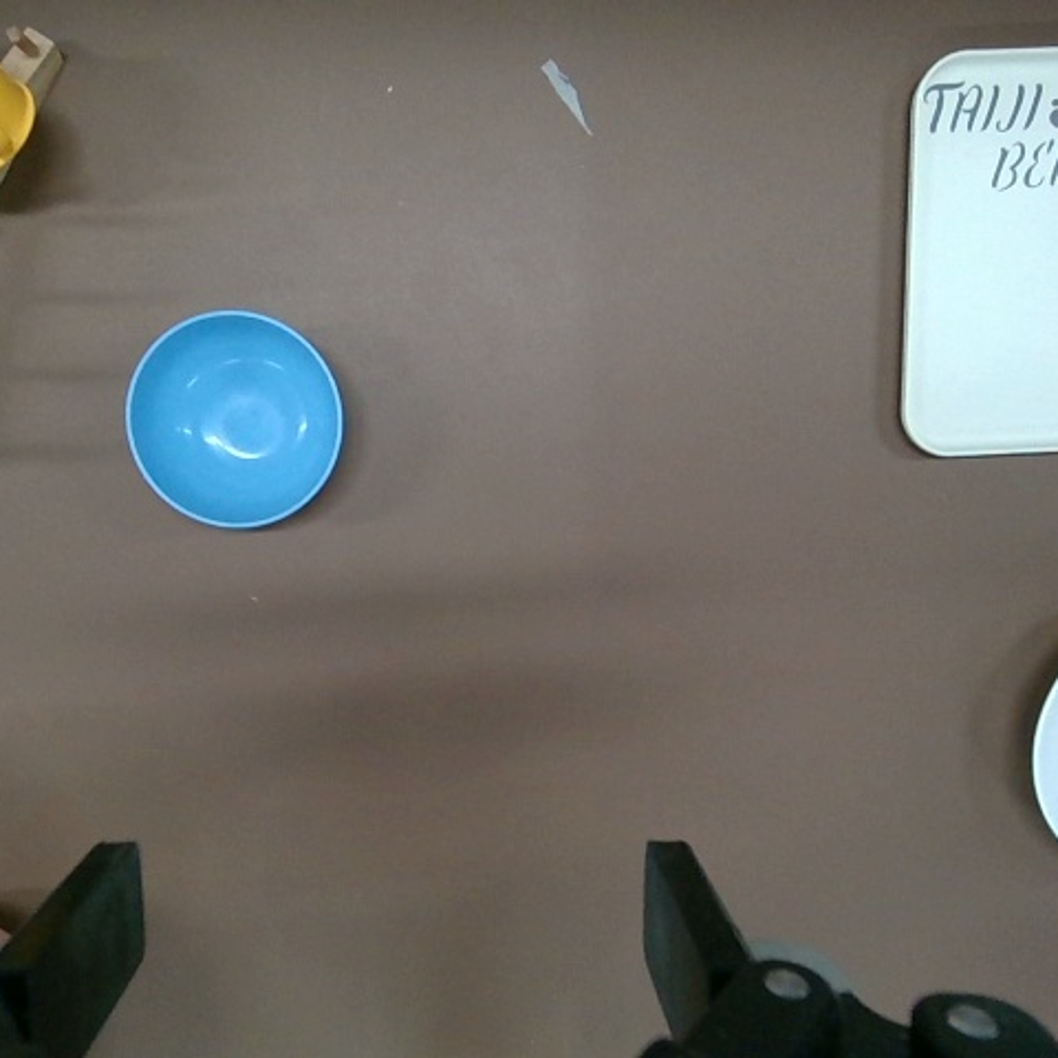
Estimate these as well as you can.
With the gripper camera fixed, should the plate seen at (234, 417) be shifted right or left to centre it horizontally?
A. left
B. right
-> B. right
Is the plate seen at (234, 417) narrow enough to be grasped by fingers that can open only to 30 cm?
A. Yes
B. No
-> A. Yes
